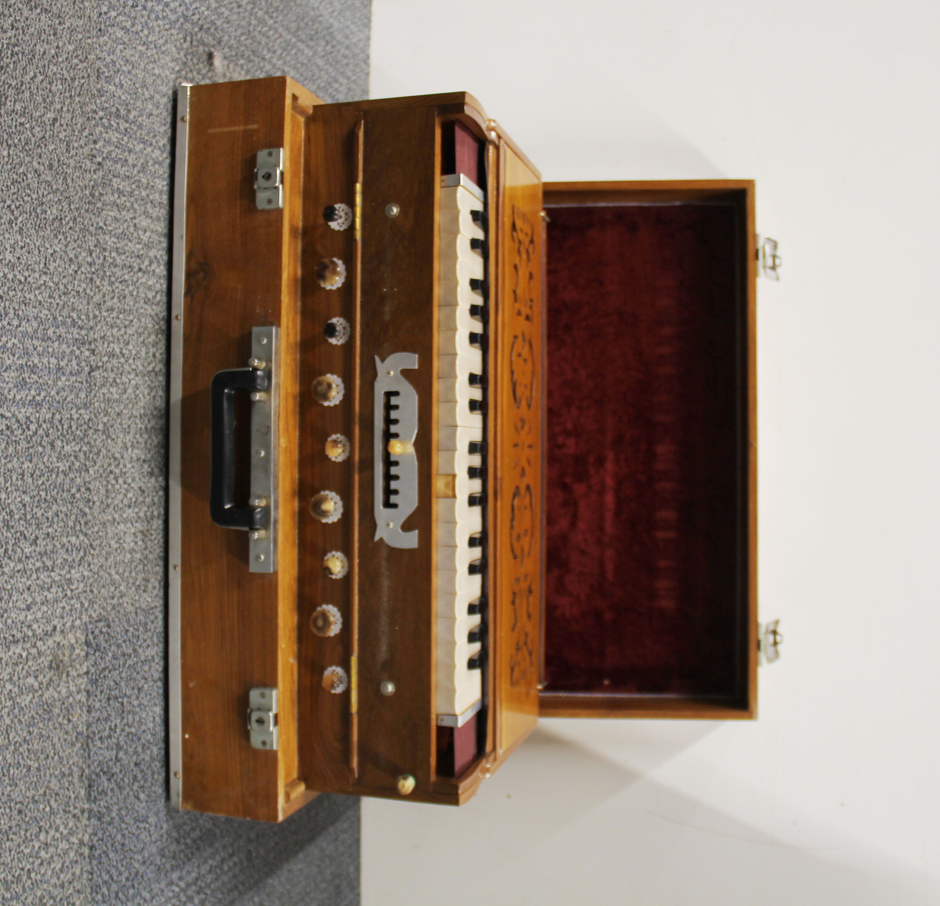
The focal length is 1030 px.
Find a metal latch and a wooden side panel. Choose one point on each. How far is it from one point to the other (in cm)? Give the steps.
Metal latch: pixel (269, 178), depth ≈ 86.0 cm
Wooden side panel: pixel (213, 343), depth ≈ 88.6 cm
Gap across the image ≈ 14.4 cm
Depth gap = 88.6 - 86.0 = 2.6 cm
Total distance = √(gap across the image² + depth gap²) = √(14.4² + 2.6²) = 14.6 cm
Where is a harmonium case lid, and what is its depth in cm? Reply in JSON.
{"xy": [649, 450], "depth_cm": 115.0}
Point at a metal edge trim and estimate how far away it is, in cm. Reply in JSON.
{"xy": [178, 438], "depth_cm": 90.5}
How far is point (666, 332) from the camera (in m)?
1.145
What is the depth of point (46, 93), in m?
0.823
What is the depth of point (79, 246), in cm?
84.6
